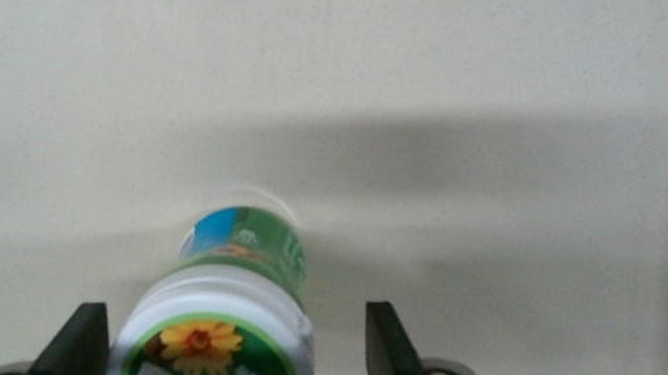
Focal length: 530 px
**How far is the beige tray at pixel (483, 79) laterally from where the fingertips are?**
9.1 centimetres right

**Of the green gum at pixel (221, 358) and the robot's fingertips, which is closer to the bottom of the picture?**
the green gum at pixel (221, 358)

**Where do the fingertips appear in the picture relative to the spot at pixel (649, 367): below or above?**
above

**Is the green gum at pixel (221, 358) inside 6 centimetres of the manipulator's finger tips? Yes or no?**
yes

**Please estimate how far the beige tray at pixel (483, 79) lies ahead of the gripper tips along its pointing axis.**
roughly 5.6 centimetres

